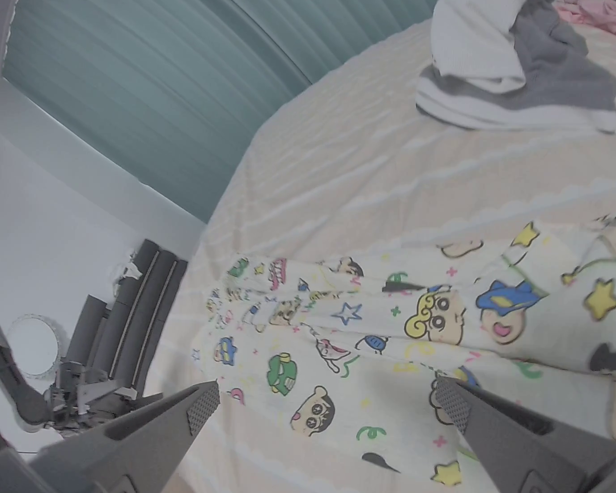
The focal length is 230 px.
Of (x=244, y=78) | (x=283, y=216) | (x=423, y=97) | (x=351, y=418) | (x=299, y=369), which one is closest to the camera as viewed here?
(x=351, y=418)

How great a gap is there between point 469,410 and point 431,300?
94 millimetres

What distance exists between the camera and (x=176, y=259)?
6.539 ft

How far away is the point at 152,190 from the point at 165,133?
2.159 feet

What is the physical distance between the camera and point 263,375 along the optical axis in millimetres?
240

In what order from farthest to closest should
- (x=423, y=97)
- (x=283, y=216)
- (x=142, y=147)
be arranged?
(x=142, y=147) → (x=283, y=216) → (x=423, y=97)

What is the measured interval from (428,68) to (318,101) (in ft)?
1.790

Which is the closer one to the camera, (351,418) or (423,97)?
(351,418)

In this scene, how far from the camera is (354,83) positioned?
24.73 inches

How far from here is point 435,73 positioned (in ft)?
0.867

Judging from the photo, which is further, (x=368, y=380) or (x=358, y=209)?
(x=358, y=209)

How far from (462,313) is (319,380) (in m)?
0.133

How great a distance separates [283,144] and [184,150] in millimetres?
1377

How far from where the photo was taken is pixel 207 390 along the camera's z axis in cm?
7.9

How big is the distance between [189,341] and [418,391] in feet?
1.521

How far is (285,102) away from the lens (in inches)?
52.40

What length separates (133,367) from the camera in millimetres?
1384

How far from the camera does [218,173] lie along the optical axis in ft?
6.038

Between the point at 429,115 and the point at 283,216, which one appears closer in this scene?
the point at 429,115

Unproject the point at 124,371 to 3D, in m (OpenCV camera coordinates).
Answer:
(-1.406, 0.897, 1.320)

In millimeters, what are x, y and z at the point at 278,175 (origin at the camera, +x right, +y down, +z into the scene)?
(-74, -177, 569)

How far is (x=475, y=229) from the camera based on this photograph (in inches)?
6.93

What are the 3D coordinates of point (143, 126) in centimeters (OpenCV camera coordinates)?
(-126.3, -93.7, 147.1)
